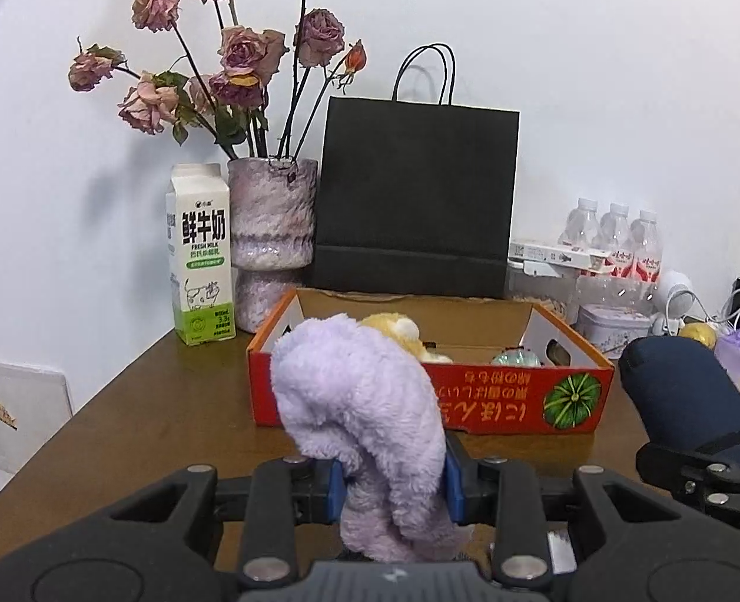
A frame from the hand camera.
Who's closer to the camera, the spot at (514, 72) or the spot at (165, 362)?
The spot at (165, 362)
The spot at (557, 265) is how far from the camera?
55.1 centimetres
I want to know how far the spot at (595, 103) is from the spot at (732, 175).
33.7 centimetres
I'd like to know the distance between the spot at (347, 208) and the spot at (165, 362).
29.5 centimetres
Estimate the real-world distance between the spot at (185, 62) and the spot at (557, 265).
65.4 centimetres
